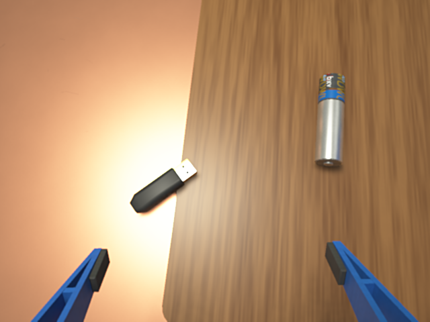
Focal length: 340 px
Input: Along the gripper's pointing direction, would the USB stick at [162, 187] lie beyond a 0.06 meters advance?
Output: yes
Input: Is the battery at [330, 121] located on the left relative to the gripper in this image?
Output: no
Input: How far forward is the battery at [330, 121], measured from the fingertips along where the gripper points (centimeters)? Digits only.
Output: 11.7
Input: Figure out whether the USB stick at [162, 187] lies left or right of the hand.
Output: left
